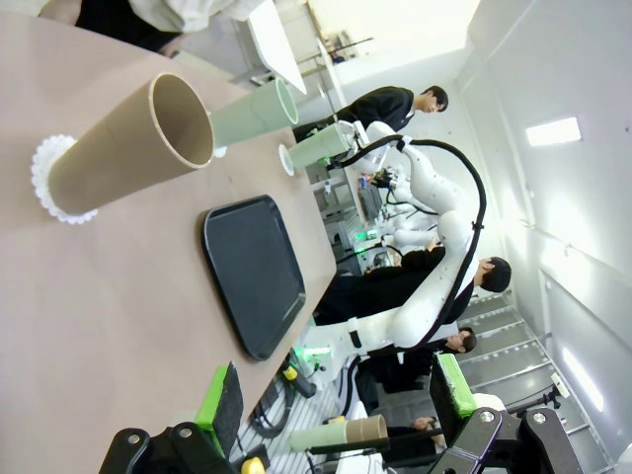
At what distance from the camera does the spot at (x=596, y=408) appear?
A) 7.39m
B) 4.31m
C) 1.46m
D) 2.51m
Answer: D
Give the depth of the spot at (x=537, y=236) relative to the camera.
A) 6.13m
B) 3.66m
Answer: B
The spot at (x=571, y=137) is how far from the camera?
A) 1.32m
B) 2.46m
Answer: B
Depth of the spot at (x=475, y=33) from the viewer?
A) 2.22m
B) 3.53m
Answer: B
